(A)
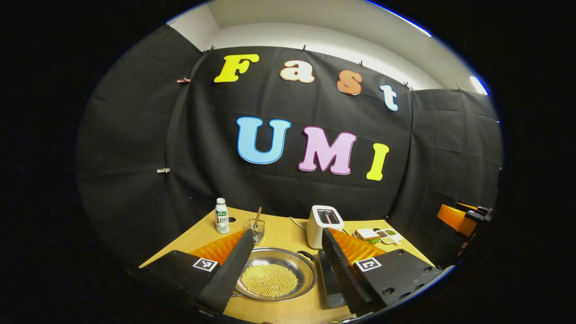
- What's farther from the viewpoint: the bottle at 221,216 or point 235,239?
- It would be the bottle at 221,216.
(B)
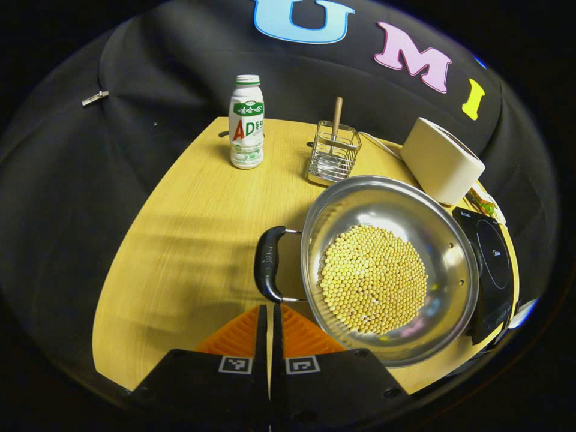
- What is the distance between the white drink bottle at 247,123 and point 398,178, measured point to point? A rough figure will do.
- Close to 38 centimetres.
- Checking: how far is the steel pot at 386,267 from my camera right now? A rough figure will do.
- It's about 24 centimetres away.
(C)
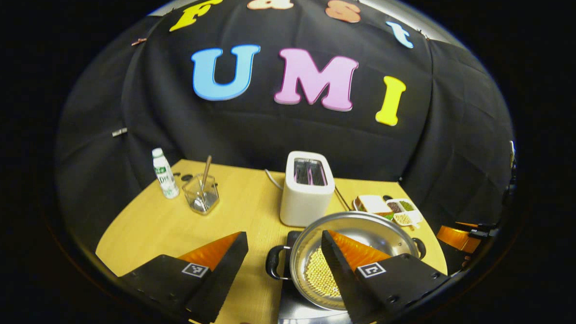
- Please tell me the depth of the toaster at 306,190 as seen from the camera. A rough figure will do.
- Somewhere near 34 centimetres.
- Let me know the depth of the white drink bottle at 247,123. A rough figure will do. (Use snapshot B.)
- 26 centimetres.
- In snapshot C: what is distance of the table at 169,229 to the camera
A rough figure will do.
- Around 31 centimetres.
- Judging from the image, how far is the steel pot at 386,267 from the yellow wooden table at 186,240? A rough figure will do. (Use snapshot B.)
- Approximately 28 centimetres.
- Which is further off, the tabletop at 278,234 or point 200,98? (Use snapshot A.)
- It would be point 200,98.
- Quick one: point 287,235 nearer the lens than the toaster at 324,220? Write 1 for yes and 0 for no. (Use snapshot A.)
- 0
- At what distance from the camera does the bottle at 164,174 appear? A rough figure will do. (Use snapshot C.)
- Approximately 39 centimetres.
